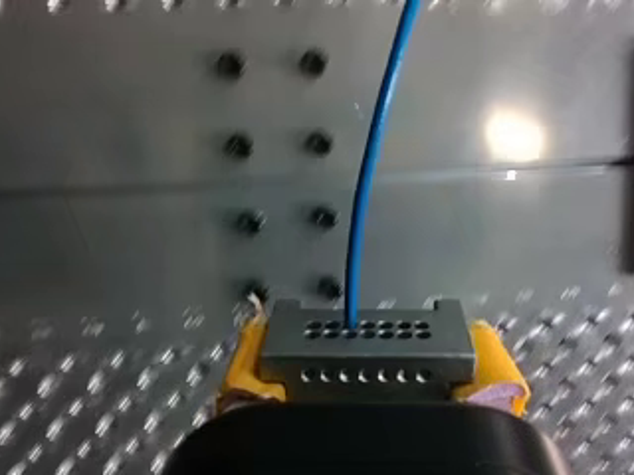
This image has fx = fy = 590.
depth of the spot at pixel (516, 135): About 9.3 in.
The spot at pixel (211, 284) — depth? About 9.6 in.
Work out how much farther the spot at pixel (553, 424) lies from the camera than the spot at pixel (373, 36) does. About 1.5 in.
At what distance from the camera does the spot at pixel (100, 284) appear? About 9.6 in.
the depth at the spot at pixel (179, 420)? About 10.1 in.
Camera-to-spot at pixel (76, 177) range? About 9.2 in.
